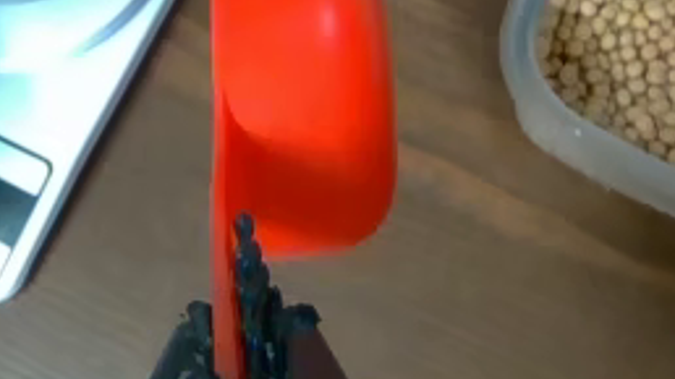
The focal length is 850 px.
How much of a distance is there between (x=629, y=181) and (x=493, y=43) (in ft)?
0.34

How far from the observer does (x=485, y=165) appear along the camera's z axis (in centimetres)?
37.0

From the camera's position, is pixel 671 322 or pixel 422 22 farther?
pixel 422 22

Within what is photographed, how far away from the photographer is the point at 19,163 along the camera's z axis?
1.113 feet

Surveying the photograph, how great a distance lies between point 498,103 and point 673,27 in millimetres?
77

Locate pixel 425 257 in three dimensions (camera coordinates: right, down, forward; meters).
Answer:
(0.034, 0.027, 0.360)

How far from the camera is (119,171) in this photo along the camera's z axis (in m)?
0.36

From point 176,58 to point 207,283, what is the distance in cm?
10.1

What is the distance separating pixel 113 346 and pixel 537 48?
0.20m

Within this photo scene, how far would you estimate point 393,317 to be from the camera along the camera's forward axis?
13.96 inches

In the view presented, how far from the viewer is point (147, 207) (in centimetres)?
35.9

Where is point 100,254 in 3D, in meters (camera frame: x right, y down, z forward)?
(-0.100, 0.027, 0.354)

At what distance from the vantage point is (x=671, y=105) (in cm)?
31.8

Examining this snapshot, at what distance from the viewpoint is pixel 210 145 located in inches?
14.44

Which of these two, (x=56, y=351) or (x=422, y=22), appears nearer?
(x=56, y=351)

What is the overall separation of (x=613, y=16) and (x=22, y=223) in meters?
0.24

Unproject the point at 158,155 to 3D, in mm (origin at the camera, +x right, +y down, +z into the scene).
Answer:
(-79, -15, 364)

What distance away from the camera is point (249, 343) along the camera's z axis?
8.8 cm

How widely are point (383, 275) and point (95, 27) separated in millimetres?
156

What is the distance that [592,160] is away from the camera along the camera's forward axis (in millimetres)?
304
